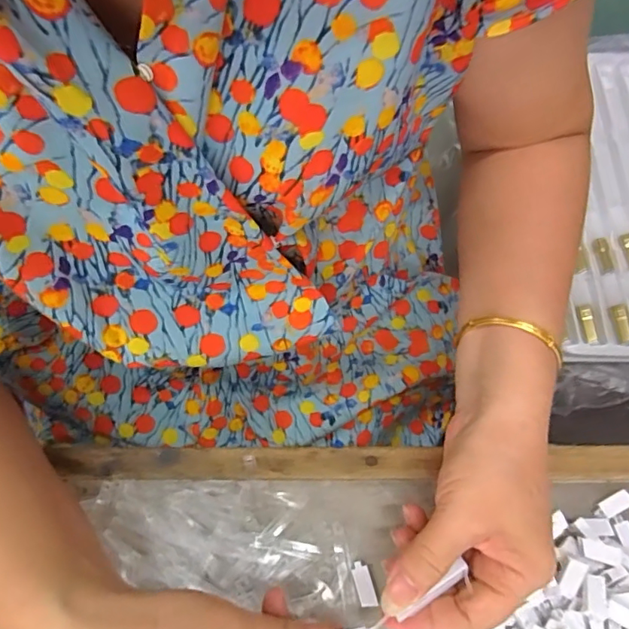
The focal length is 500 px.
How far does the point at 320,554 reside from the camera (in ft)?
1.013

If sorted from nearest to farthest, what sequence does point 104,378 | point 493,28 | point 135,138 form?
point 135,138
point 493,28
point 104,378

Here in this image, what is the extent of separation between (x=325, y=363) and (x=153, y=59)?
0.262 m

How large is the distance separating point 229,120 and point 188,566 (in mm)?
254

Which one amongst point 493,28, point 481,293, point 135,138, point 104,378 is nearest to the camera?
point 135,138

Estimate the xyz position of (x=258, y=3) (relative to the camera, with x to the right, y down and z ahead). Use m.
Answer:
(-0.021, -0.117, 0.185)

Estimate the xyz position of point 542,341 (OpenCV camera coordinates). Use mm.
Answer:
(126, 15, 277)

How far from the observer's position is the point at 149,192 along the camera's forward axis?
0.714ft

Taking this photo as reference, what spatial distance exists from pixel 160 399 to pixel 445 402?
25.8 centimetres

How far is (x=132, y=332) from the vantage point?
27.9 cm

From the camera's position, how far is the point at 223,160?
22.4 cm

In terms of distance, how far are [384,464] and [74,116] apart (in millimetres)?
245

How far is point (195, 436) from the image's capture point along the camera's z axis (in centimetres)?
38.6

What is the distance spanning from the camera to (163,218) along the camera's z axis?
229 millimetres

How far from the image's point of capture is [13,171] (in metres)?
0.221

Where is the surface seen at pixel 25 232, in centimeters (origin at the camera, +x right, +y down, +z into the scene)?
(-14.0, -4.0, 24.2)

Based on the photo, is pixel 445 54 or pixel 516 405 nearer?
pixel 445 54

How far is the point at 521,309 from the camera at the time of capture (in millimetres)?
284

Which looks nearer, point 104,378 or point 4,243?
point 4,243

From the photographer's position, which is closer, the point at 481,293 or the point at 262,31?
the point at 262,31

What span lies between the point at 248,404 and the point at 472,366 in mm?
170

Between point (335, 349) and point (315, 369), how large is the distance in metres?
0.023

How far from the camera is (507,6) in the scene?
0.684 feet
